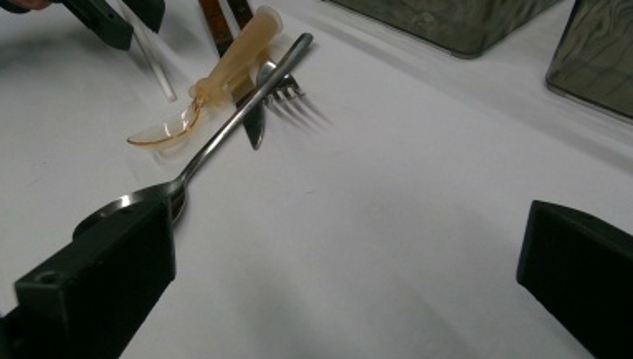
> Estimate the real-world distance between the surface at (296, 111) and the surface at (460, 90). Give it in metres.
0.090 metres.
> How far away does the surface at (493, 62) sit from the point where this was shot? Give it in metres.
0.208 metres.
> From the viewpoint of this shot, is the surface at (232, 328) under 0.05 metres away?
Nope.
